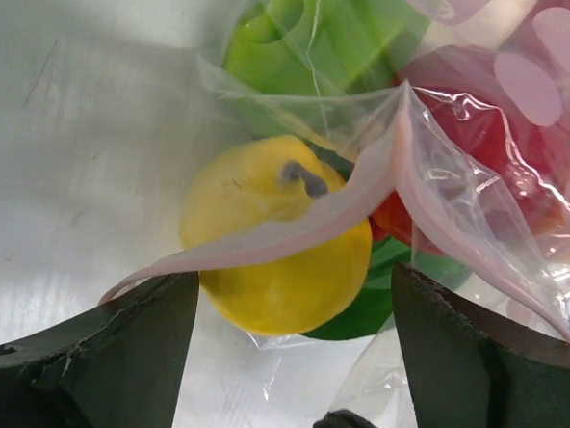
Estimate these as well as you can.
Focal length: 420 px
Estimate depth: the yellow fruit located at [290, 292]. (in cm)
13.2
